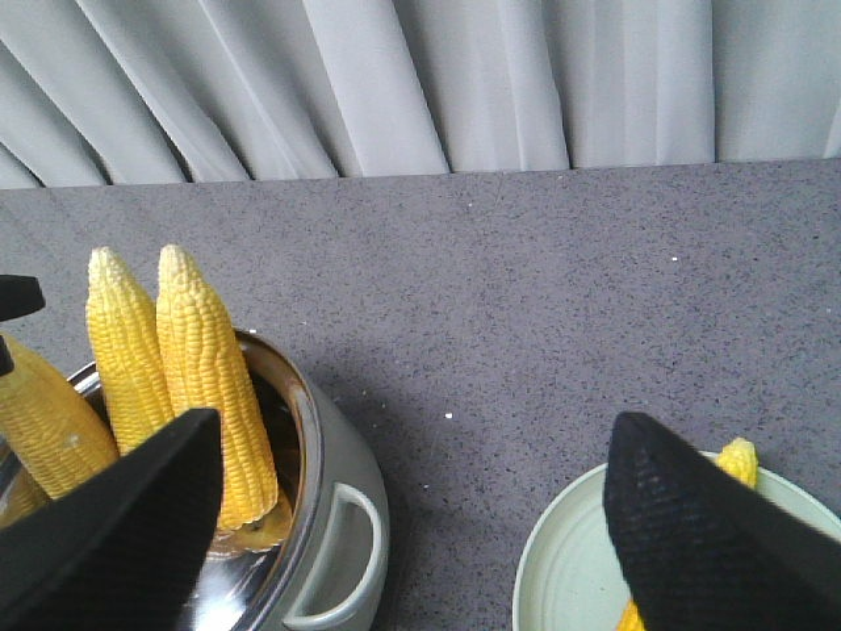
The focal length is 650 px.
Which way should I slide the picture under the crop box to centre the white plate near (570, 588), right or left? Left.
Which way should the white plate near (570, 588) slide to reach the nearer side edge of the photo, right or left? Right.
